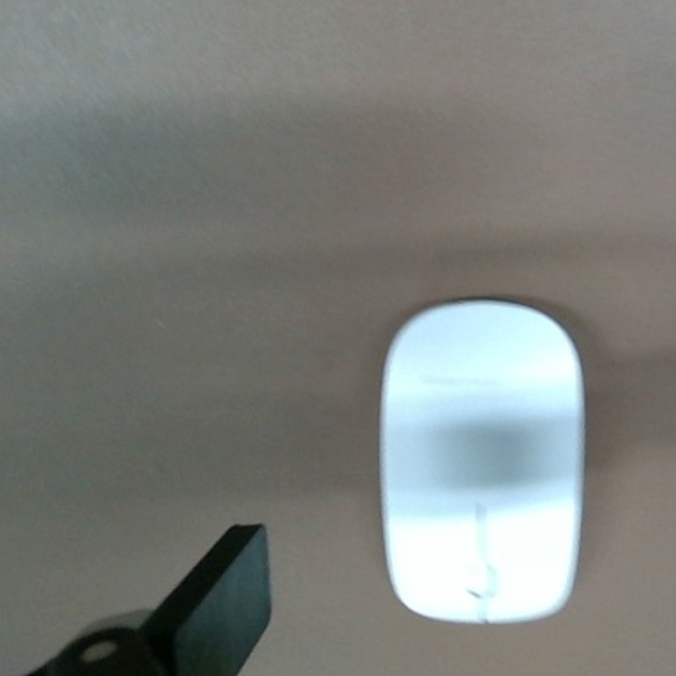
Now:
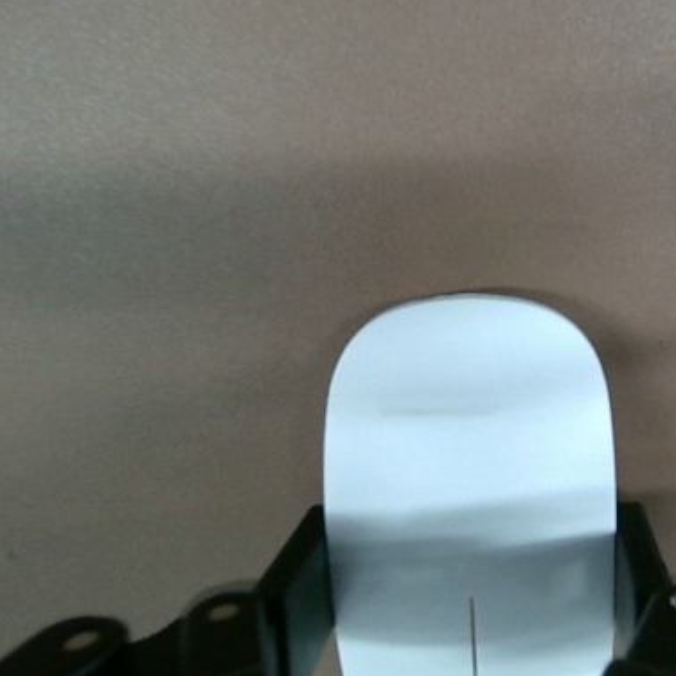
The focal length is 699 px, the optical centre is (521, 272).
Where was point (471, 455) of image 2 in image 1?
[492, 404]
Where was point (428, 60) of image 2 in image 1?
[477, 135]
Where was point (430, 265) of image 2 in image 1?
[469, 273]
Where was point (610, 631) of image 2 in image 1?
[578, 526]
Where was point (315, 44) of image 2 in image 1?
[400, 119]
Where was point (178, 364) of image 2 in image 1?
[287, 332]
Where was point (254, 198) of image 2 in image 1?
[349, 221]
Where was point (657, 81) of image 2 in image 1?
[633, 158]
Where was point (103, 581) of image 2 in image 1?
[222, 480]
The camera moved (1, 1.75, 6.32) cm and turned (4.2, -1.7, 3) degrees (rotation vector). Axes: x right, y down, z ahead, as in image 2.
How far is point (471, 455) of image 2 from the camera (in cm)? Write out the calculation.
In image 1: (492, 404)
Lens distortion: small
Without the rotation = (492, 404) rotated by (-4.2, 1.7, -3) degrees = (521, 459)
Parallax in x = 521 - 471 = 50 px
Pixels from centre = 521 - 521 = 0 px
Depth = (focal length × move right - pixels from centre × move ahead) / parallax = (699 × 1 - 0 × 6.32) / 50 = (699 - 0) / 50 = 699 / 50 = 14.0 cm
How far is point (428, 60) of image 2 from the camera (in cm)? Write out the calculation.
In image 1: (477, 135)
Lens distortion: small
Without the rotation = (477, 135) rotated by (-4.2, 1.7, -3) degrees = (492, 190)
Parallax in y = 190 - 60 = 130 px
Pixels from centre = 190 - 272 = -82 px
Depth = (focal length × move down - pixels from centre × move ahead) / parallax = (699 × 1.75 - (-82) × 6.32) / 130 = (1223.25 - (-518.24)) / 130 = 1741.49 / 130 = 13.4 cm
